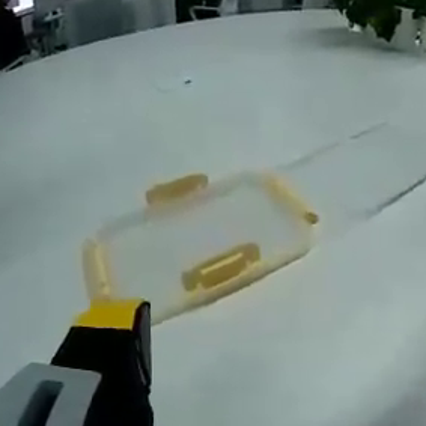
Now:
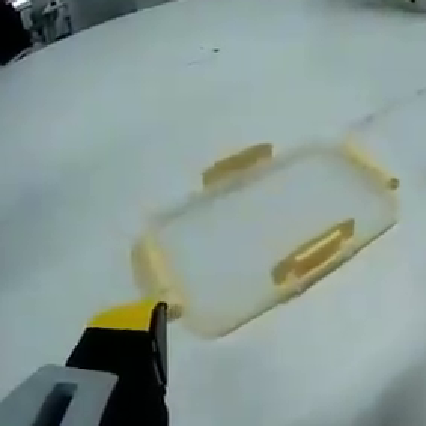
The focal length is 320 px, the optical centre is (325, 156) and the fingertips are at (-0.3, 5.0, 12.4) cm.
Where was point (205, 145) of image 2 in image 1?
[165, 165]
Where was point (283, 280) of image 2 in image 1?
[193, 289]
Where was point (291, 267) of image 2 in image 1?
[198, 278]
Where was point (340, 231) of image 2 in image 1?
[243, 253]
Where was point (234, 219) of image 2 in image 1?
[167, 234]
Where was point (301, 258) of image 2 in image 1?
[206, 272]
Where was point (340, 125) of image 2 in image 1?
[275, 164]
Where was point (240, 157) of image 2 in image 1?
[177, 184]
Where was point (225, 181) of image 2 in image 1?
[165, 202]
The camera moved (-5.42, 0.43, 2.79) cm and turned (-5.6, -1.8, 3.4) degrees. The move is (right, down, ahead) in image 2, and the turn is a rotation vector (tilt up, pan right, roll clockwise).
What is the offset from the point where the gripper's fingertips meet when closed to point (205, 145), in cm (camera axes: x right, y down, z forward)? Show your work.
Same point in image 1: (165, 165)
Lens distortion: too large to triangulate
Depth by eye: about 29.0 cm
Right of the camera: about -11.4 cm
Down from the camera: about -1.0 cm
From the fingertips = (right, down, depth) - fingertips = (-11.4, -1.0, 29.0) - (-0.3, 5.0, 12.4) = (-11.1, -6.0, 16.6) cm
Between the fingers? no
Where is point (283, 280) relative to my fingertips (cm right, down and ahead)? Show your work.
Same point in image 1: (193, 289)
Lens distortion: too large to triangulate
Depth by eye: about 17.3 cm
Right of the camera: about -2.4 cm
Down from the camera: about 7.1 cm
From the fingertips = (right, down, depth) - fingertips = (-2.4, 7.1, 17.3) - (-0.3, 5.0, 12.4) = (-2.1, 2.1, 4.9) cm
Between the fingers? no
